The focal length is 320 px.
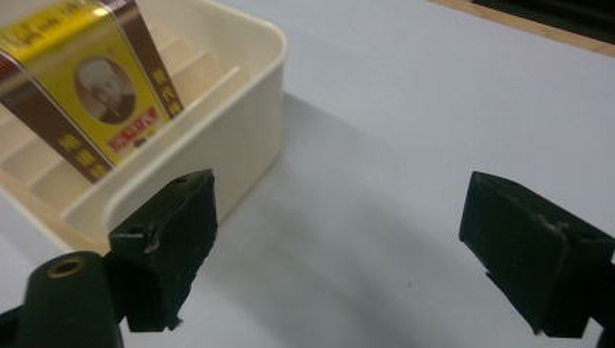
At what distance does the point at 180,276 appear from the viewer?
0.073 meters

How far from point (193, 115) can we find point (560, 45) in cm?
33.4

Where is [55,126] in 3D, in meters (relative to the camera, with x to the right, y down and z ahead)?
(-0.096, -0.018, 0.120)

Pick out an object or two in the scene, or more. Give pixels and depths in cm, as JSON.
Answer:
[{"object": "oval portrait", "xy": [95, 94], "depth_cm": 12.6}]

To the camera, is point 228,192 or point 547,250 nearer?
point 547,250

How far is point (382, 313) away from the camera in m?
0.175

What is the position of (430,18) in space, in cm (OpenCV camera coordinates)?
(12.6, -15.9, 32.1)

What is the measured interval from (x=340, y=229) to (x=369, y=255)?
0.079 ft

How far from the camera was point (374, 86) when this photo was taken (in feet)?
0.888

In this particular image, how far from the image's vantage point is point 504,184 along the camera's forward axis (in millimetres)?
81

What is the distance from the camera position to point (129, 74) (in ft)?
0.442

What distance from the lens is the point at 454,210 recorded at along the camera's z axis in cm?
20.7

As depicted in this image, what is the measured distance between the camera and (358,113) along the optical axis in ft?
0.834

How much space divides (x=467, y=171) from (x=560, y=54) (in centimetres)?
17.3

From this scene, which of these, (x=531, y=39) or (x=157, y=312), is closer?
(x=157, y=312)

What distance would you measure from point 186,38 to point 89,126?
104mm

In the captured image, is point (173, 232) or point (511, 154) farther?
point (511, 154)

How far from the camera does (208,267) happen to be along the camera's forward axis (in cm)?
19.0
